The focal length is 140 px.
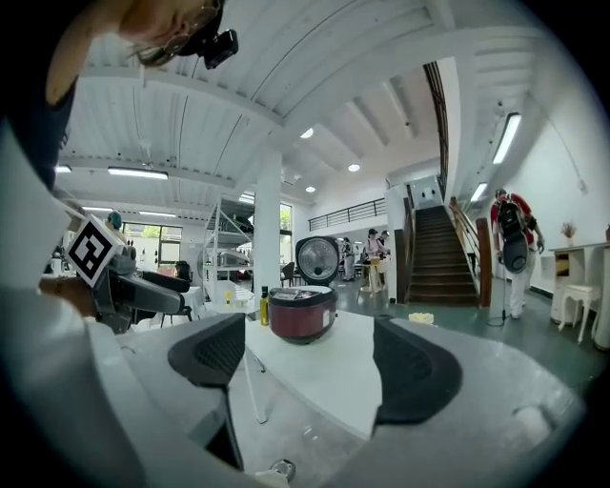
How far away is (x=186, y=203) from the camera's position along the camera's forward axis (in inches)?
143.99

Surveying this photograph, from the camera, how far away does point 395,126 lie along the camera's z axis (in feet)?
13.12

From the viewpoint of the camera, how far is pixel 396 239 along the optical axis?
7.276ft

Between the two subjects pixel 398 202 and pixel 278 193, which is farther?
pixel 398 202

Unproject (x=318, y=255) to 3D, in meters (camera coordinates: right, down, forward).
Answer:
(0.071, 0.065, 0.799)

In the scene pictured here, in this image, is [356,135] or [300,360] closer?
[300,360]

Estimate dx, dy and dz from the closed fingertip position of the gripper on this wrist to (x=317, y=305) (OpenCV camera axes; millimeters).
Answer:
(48, 163, 377)

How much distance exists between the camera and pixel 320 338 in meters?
0.54

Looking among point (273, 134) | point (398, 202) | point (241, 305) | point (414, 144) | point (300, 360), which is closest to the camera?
point (300, 360)

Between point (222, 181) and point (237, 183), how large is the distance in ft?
1.33

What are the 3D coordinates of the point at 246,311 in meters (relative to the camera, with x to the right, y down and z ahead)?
(-0.539, 0.602, 1.171)

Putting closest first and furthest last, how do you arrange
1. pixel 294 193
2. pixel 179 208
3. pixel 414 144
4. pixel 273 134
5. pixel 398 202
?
pixel 273 134 → pixel 398 202 → pixel 179 208 → pixel 414 144 → pixel 294 193

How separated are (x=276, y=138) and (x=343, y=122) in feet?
13.32

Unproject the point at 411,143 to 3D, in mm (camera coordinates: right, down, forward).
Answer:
(4344, -4184, 4406)

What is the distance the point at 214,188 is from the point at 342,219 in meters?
5.75

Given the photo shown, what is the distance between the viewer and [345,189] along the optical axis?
6.88m

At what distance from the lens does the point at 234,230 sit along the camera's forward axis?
1630 millimetres

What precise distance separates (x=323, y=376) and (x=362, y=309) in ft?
7.16

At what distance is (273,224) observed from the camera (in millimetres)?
1702

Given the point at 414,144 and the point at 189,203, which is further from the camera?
the point at 414,144

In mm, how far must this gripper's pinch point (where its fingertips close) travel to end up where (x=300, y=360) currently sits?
442

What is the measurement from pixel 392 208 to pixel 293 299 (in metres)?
2.70

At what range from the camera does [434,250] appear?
2691 mm

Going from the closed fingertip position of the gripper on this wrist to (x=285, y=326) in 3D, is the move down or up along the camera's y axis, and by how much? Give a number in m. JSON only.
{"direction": "down", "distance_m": 0.233}

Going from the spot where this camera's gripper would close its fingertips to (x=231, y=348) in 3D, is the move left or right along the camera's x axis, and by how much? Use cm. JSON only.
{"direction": "left", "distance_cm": 3.5}

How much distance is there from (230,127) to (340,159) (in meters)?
5.61

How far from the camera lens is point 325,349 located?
46.1 centimetres
